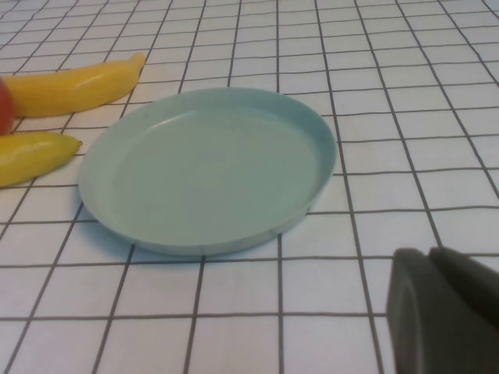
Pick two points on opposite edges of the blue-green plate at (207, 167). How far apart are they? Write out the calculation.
True span: about 18.8 cm
Edge pixels: (79, 192), (336, 152)
Span in pixels = sqrt((336 - 79)^2 + (192 - 152)^2) = 260 px
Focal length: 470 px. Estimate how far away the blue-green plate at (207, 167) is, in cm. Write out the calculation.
Distance = focal length * true span / span in pixels = 470 * 18.8 / 260 = 34.0 cm
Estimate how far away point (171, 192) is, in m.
0.355
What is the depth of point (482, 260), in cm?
28.4
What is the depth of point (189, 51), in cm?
55.0
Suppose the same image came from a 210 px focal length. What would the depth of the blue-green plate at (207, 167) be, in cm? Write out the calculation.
Distance = focal length * true span / span in pixels = 210 * 18.8 / 260 = 15.2 cm
